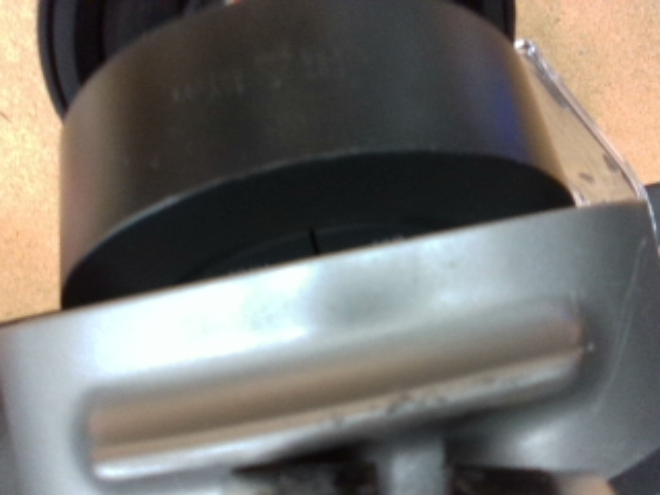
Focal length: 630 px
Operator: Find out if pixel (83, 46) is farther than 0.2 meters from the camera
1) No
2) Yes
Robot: 1
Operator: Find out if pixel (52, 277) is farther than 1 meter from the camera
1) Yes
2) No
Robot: 2
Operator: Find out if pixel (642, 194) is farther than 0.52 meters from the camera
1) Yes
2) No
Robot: 2
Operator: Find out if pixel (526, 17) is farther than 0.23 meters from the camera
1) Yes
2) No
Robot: 1
